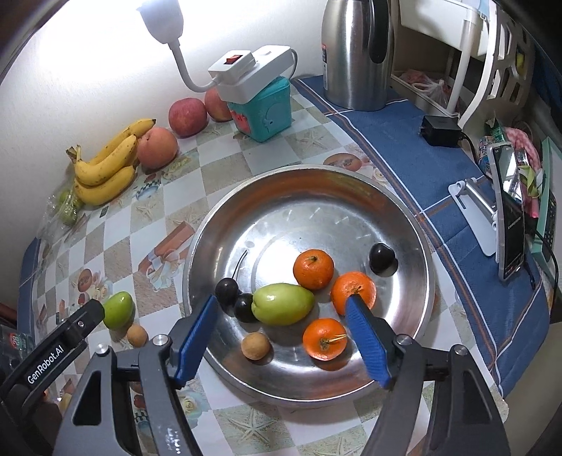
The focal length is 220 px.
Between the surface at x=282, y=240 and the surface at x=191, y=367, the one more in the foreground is the surface at x=191, y=367.
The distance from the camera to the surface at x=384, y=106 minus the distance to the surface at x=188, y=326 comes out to 0.234 m.
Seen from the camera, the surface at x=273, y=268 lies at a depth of 0.218 m.
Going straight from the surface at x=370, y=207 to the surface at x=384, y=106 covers 0.262 m.
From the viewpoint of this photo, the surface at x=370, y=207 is 0.215 m away.
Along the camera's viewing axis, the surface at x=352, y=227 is 0.224 m out.
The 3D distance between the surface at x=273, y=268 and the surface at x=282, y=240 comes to 0.032 m.
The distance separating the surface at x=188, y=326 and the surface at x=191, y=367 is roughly 0.018 m.
